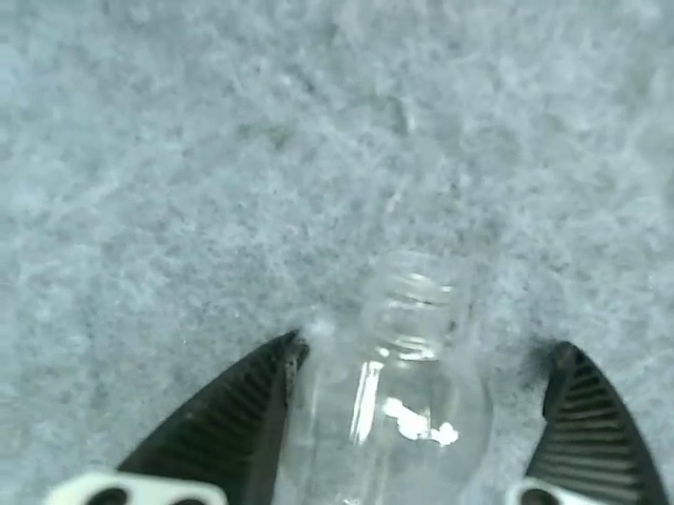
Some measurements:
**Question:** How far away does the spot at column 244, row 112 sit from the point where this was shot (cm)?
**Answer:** 10.0 cm

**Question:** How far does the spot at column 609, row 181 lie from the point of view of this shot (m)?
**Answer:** 0.104 m

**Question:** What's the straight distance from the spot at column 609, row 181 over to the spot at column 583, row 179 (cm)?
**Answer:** 0.6 cm

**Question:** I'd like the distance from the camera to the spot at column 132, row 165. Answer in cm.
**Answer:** 10.4 cm

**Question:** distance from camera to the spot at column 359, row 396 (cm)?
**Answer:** 11.5 cm

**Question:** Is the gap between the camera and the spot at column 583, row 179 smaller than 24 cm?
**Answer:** yep

